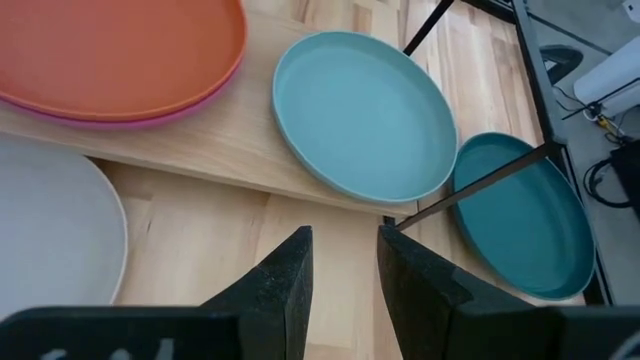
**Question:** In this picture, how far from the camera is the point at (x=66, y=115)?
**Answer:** approx. 0.202 metres

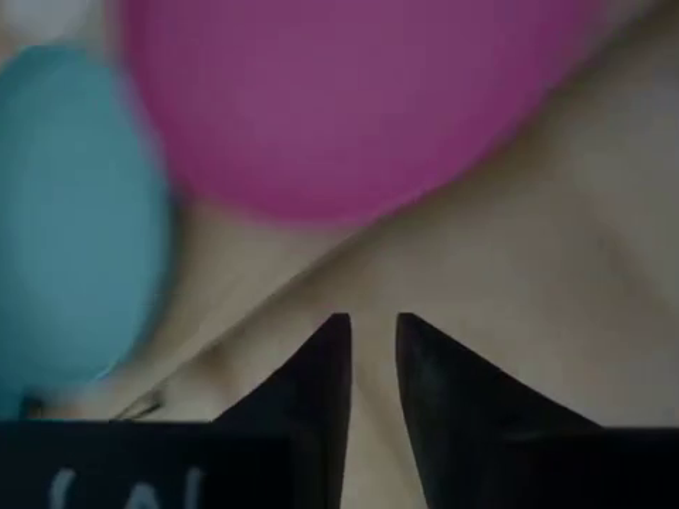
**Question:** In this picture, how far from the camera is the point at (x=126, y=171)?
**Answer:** approx. 0.232 metres

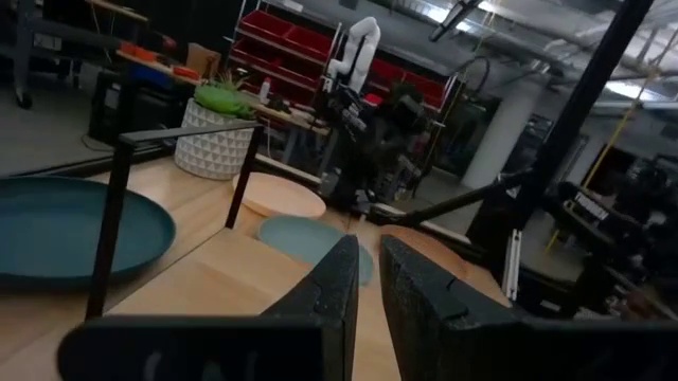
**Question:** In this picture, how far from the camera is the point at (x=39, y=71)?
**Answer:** approx. 3.414 metres

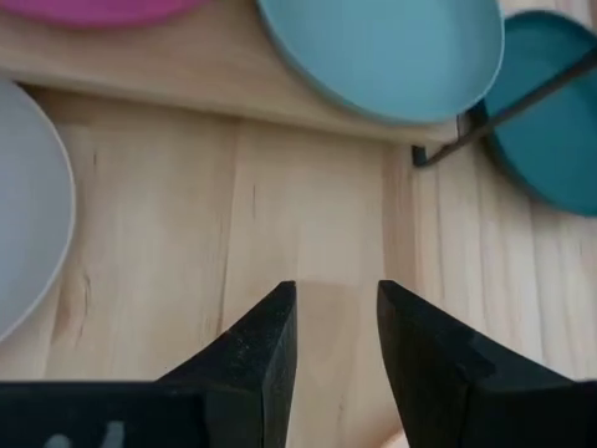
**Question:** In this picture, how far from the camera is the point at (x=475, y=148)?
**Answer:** approx. 0.343 metres

